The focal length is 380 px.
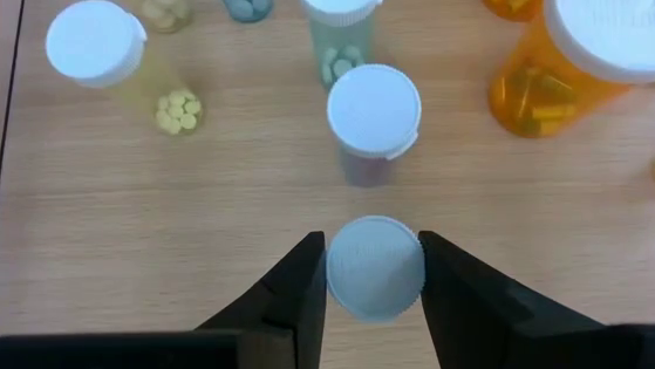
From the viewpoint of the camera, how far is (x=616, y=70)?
99 millimetres

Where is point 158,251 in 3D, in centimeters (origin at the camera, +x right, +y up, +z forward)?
(-7.2, -2.8, 16.5)

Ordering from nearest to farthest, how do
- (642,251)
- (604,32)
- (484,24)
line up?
(604,32) → (642,251) → (484,24)

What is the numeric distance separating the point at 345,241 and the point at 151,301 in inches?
4.17

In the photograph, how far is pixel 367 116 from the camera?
0.105m

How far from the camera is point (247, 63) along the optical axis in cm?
17.9

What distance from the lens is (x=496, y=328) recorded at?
0.063 meters

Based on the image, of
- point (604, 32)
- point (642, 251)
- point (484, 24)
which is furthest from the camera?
point (484, 24)

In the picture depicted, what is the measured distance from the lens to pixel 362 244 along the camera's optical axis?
0.097m

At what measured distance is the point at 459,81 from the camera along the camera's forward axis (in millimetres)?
170

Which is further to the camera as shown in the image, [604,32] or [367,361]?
[367,361]

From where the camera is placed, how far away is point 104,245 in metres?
0.167

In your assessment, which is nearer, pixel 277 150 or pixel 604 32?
pixel 604 32

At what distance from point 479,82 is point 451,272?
0.118 metres

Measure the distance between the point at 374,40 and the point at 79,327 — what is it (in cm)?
17.8

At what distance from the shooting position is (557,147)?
161mm

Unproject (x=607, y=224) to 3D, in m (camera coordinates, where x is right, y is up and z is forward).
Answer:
(0.117, -0.017, 0.153)

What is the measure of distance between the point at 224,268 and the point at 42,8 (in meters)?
0.157

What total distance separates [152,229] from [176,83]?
64 millimetres

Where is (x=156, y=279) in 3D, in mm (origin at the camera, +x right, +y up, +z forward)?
(-72, -40, 163)

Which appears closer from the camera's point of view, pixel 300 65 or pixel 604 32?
pixel 604 32

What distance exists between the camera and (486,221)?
0.515ft
